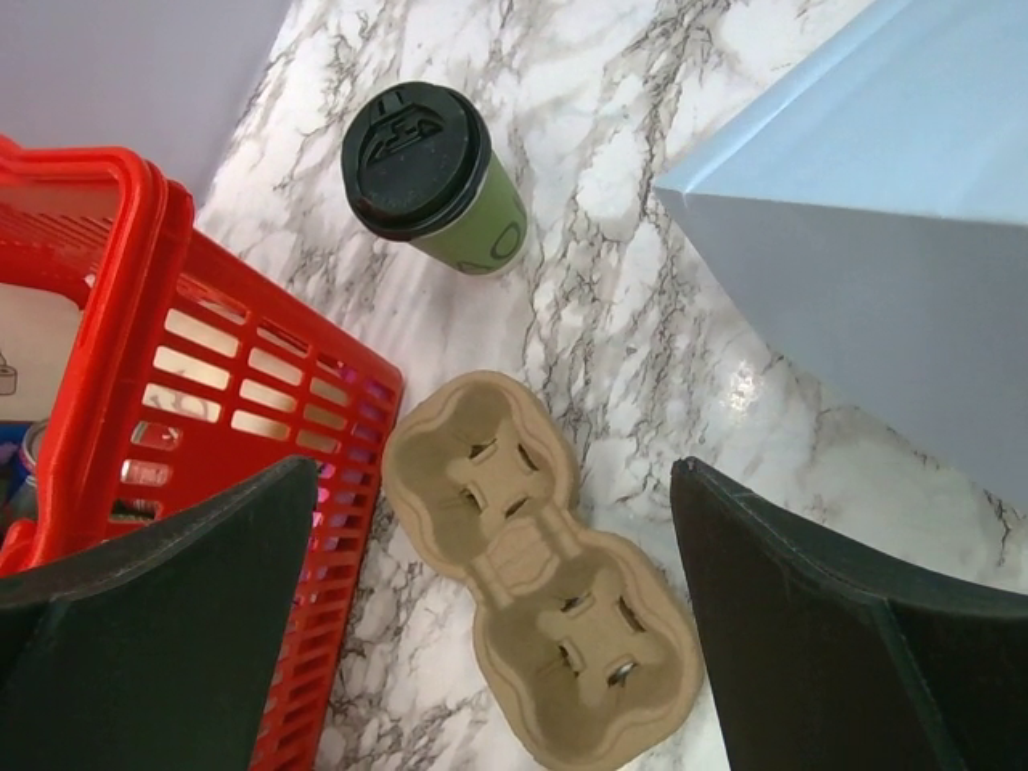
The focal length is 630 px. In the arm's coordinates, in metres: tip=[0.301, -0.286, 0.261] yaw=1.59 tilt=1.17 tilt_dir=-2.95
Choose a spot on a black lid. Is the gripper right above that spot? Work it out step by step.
Black lid: pixel (415, 143)
Spot straight below the gripper: (665, 525)
Gap right in the picture ≈ -0.102 m
Gap up in the picture ≈ 0.200 m
Picture right, in the arm's axes = (cos(yaw), sin(yaw)) = (cos(1.59), sin(1.59)) = (-0.019, 1.000)
Picture up, in the arm's axes = (-sin(yaw), cos(yaw)) = (-1.000, -0.019)
Move = gap right · picture right + gap up · picture up = -0.102 · (-0.019, 1.000) + 0.200 · (-1.000, -0.019) = (-0.198, -0.106) m
Target = tip + move = (0.301, -0.286) + (-0.198, -0.106) = (0.103, -0.392) m
Distance to move = √((-0.198)² + (-0.106)²) = 0.225 m
Lined up (within 0.02 m)? 0.225 ≥ 0.02, so no
